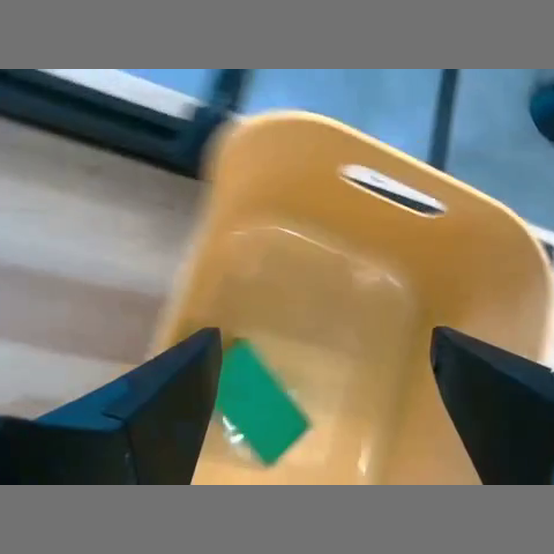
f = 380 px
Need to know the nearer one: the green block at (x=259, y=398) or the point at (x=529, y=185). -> The green block at (x=259, y=398).
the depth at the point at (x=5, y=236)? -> 0.172 meters.
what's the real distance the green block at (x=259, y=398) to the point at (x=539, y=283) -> 0.127 meters.
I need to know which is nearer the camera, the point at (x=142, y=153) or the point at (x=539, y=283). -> The point at (x=539, y=283).
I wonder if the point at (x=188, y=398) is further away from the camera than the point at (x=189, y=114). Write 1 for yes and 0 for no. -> 0
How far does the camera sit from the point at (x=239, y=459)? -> 0.180 meters.
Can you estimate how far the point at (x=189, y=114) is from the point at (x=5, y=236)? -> 0.100 meters.
